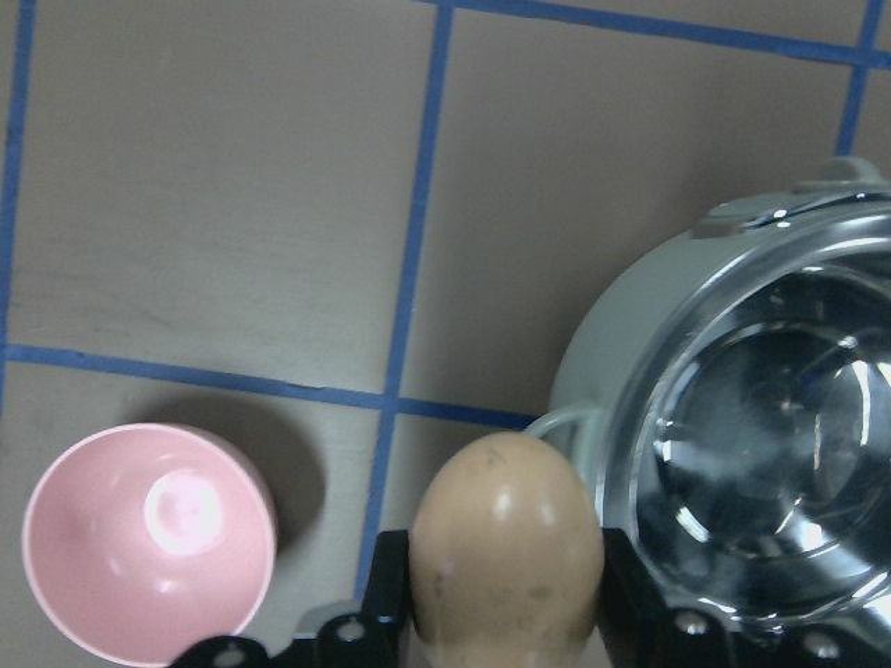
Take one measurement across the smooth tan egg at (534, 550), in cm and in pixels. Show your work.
Actual size ≈ 4.1 cm
Edge pixels: (409, 550), (603, 550)
Size in pixels = 603 − 409 = 194 px
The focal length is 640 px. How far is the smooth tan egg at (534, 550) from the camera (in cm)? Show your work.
Distance = focal length × actual size ÷ size in pixels = 640 × 4.1 ÷ 194 = 13.5 cm
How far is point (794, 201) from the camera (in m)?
0.274
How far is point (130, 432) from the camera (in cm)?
35.0
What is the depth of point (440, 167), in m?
0.377
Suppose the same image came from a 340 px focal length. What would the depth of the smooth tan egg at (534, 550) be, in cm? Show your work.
Distance = focal length × actual size ÷ size in pixels = 340 × 4.1 ÷ 194 = 7.2 cm
